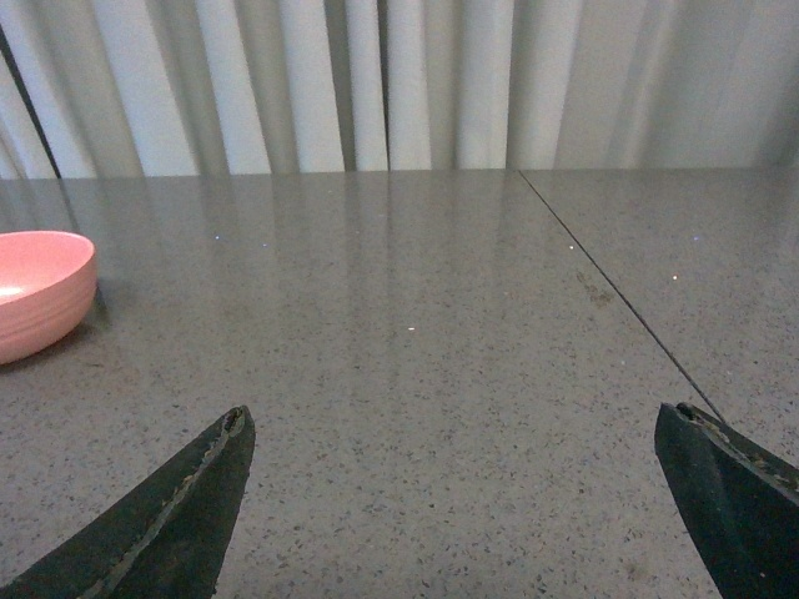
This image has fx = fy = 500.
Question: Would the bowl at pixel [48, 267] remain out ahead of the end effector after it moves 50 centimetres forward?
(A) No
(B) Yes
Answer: A

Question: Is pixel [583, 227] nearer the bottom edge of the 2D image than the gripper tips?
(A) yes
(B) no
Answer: B

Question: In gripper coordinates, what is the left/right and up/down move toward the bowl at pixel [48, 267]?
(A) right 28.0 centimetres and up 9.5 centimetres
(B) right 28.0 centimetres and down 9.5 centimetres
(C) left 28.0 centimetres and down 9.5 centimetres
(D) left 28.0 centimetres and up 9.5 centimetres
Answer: C

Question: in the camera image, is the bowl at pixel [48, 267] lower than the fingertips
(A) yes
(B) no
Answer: B

